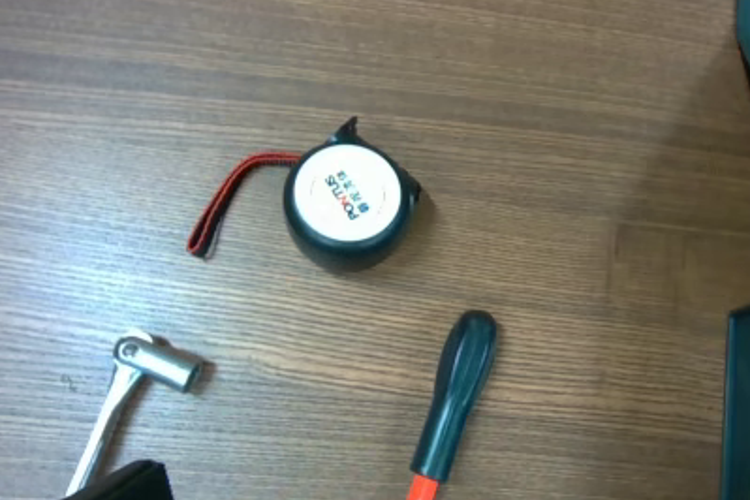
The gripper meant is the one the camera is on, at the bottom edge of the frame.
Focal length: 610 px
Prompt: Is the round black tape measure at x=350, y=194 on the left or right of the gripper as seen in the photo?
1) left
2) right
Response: 1) left

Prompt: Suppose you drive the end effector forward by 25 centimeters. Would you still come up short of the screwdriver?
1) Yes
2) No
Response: 2) No

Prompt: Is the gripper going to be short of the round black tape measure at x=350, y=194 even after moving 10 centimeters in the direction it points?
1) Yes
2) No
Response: 1) Yes

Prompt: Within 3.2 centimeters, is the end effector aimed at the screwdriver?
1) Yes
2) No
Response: 2) No

